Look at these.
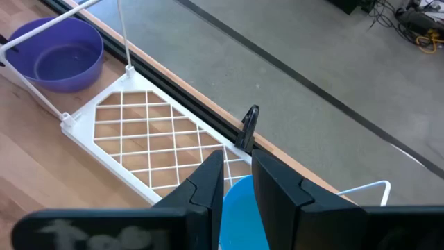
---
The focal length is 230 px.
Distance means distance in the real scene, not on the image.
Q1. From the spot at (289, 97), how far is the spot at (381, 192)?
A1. It comes to 0.79m.

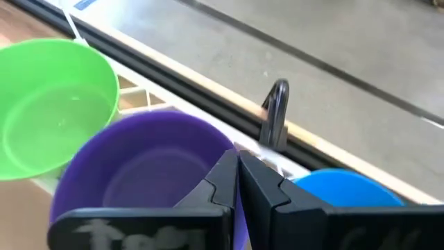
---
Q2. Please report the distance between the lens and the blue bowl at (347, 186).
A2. It's 0.17m away.

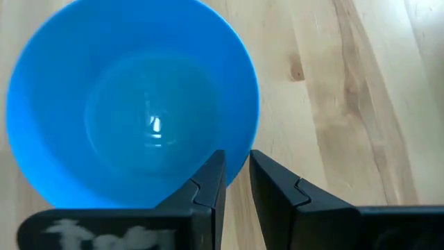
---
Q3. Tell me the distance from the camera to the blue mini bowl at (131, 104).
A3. I'd estimate 0.15m.

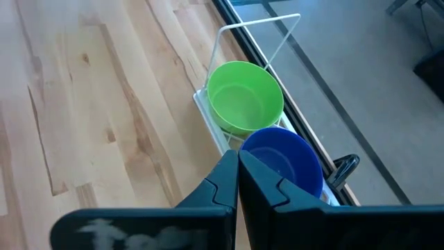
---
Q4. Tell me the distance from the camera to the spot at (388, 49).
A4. Close to 2.09m.

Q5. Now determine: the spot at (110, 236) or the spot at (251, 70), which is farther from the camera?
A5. I'd go with the spot at (251, 70).

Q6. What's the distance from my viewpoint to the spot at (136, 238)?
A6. 0.03m or so.

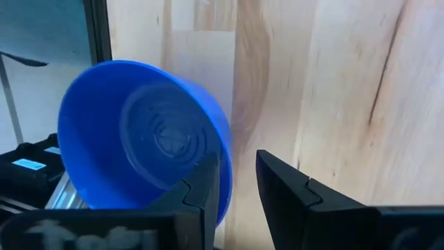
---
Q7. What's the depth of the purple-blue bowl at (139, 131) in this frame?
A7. Maybe 0.18m.

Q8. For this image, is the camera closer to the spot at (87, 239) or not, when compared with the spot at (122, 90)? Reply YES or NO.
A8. YES

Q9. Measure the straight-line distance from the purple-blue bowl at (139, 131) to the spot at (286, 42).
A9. Looks like 0.13m.

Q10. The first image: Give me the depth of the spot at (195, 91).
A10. Somewhere near 0.37m.

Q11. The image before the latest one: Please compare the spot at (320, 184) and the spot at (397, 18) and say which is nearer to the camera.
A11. The spot at (320, 184).

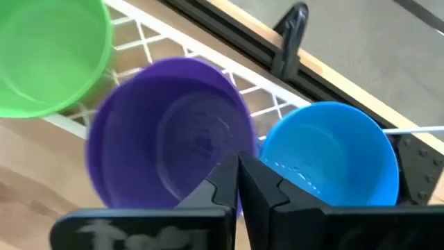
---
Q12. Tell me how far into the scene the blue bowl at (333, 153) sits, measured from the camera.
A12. I'd estimate 0.22m.

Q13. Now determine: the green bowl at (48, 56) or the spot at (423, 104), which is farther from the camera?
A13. Farther: the spot at (423, 104)

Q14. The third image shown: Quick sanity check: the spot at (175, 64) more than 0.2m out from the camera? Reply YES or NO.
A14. NO

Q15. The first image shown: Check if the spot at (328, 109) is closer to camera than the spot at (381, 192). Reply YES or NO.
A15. NO

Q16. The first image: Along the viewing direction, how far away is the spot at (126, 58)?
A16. Somewhere near 0.37m.

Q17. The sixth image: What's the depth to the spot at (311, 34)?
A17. Somewhere near 1.17m.

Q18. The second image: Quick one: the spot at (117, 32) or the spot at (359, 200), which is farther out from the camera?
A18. It would be the spot at (117, 32).

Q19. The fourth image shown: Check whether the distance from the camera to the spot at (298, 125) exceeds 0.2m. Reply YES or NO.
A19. YES

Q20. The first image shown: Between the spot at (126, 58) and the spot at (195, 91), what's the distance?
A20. ~0.12m

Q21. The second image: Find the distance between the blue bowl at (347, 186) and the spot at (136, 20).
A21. Straight line: 1.63m.

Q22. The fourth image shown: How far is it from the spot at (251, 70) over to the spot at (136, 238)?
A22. It comes to 0.35m.

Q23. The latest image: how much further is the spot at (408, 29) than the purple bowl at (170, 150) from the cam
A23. My estimate is 1.05m.

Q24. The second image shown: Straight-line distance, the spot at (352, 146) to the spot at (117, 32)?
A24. approx 1.27m

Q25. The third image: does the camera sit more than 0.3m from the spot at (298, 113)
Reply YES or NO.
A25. NO

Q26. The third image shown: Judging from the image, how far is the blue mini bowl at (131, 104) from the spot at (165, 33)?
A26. It comes to 0.05m.

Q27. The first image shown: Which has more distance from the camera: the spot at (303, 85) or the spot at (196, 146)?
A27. I think the spot at (303, 85).

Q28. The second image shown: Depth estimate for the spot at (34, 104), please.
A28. 0.21m from the camera.

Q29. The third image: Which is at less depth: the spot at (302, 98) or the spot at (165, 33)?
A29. The nearer one is the spot at (165, 33).

